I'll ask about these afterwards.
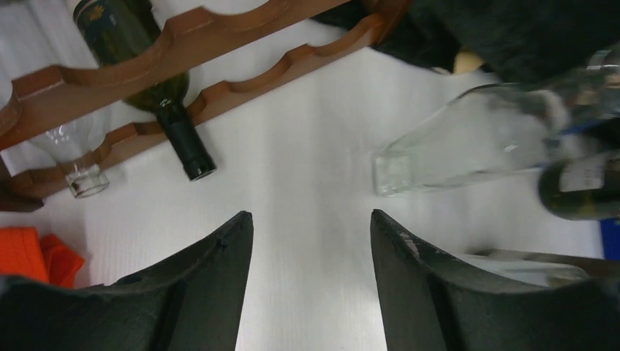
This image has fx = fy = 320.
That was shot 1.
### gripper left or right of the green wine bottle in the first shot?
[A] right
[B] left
B

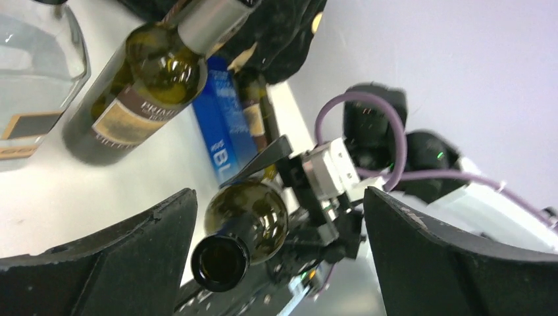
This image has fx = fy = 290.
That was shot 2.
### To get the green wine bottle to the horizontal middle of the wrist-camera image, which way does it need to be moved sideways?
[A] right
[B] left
A

